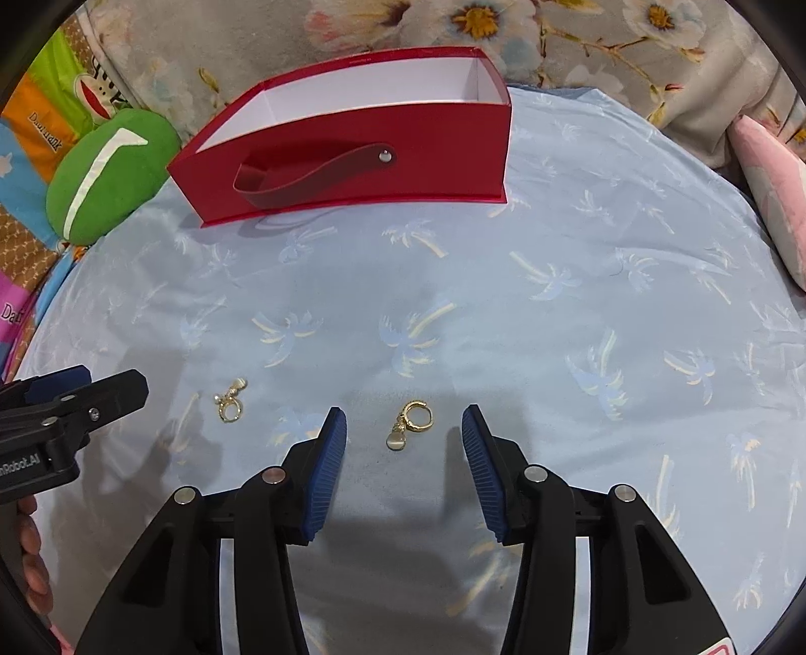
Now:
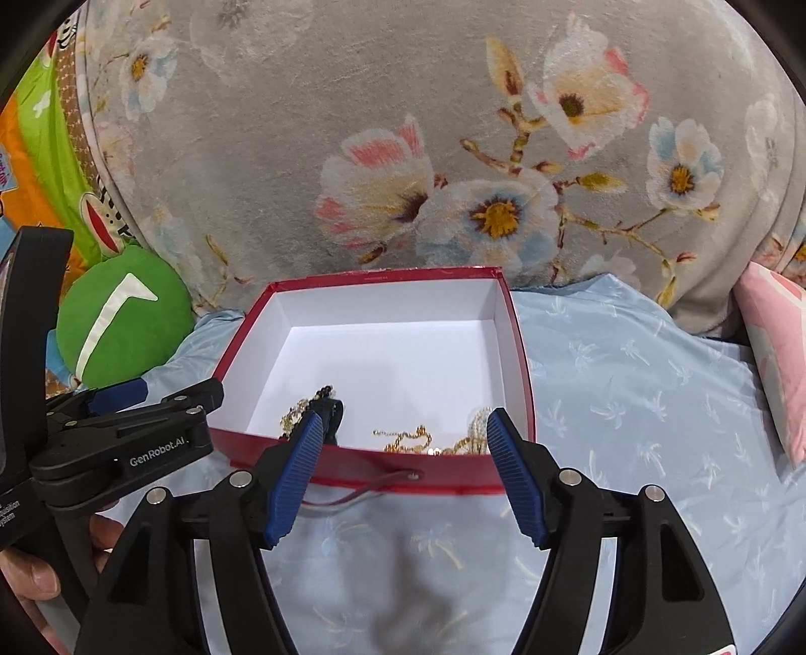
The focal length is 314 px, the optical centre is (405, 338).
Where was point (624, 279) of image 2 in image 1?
[612, 95]
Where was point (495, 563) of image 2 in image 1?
[486, 255]
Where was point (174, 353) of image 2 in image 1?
[161, 187]
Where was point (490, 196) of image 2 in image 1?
[469, 3]
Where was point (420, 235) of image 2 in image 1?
[404, 38]
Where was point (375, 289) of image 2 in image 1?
[359, 71]
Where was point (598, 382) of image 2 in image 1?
[588, 151]
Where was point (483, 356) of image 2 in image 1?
hidden
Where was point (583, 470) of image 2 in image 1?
[580, 201]
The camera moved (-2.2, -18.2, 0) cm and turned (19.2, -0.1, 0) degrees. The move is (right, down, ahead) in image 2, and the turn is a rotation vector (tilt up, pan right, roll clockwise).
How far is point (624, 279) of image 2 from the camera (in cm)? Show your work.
Match in image 1: (612, 95)
Lens distortion: too large to triangulate
Depth by eye ≈ 43.2 cm
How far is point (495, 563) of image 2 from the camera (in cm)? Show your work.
Match in image 1: (486, 255)
Lens distortion: too large to triangulate
Depth by eye ≈ 21.2 cm
